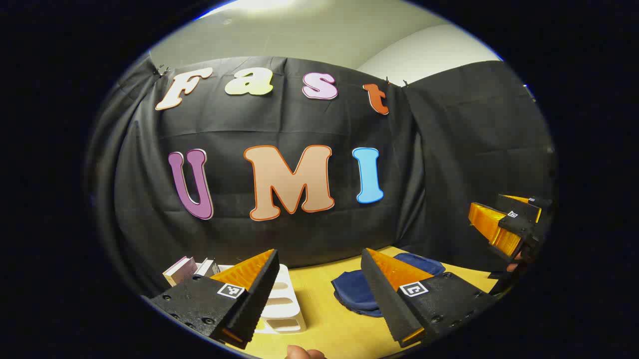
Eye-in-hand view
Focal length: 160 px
Between pixel x=326, y=80 and pixel x=193, y=142, the one lying at greater depth is pixel x=326, y=80.
Of pixel x=359, y=273 and pixel x=241, y=259, the more remote from the camera is pixel x=241, y=259.
The scene depth at pixel x=306, y=188 is 636 mm.
The distance from the camera to pixel x=312, y=208 comes out to 651 mm.
The estimated depth of pixel x=326, y=166 from the camera is 669 mm.
The 3D distance between pixel x=306, y=188 and pixel x=326, y=80 comes to 696 mm.
